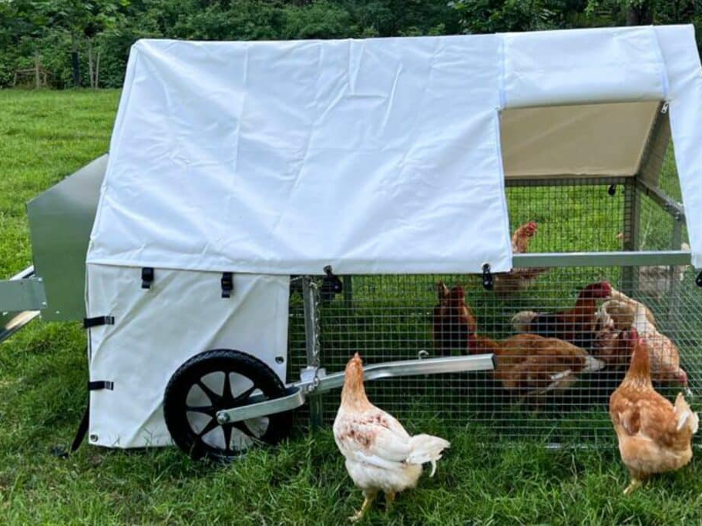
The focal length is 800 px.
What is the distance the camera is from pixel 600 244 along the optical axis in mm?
5298

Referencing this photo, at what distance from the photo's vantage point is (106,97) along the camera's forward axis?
15647mm

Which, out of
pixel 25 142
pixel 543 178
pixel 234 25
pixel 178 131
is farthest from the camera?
pixel 234 25

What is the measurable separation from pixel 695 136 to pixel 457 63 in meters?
1.04

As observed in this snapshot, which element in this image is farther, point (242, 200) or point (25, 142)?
point (25, 142)

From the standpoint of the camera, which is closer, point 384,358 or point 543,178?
point 384,358

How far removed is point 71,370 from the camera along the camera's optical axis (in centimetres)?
444

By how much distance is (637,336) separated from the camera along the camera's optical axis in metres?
3.55

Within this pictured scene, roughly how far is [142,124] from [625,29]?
2.13m

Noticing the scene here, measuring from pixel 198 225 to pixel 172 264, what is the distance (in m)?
0.19

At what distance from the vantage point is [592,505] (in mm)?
2958

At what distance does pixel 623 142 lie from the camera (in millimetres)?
4453

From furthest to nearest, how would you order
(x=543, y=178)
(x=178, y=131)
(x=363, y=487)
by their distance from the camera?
(x=543, y=178)
(x=178, y=131)
(x=363, y=487)

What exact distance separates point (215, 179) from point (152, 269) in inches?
18.0

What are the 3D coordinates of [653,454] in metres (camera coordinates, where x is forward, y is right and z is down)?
(2.93, 1.12, 0.71)

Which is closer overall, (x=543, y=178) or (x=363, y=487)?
(x=363, y=487)

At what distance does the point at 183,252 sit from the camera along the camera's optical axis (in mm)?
3240

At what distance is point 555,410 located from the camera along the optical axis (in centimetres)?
367

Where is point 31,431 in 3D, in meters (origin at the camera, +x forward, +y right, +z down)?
(3.83, -1.52, 0.80)

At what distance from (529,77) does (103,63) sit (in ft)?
62.9

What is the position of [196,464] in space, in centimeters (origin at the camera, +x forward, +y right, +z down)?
(340, -65, 85)

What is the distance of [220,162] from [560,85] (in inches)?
57.4

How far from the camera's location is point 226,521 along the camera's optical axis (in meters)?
3.03
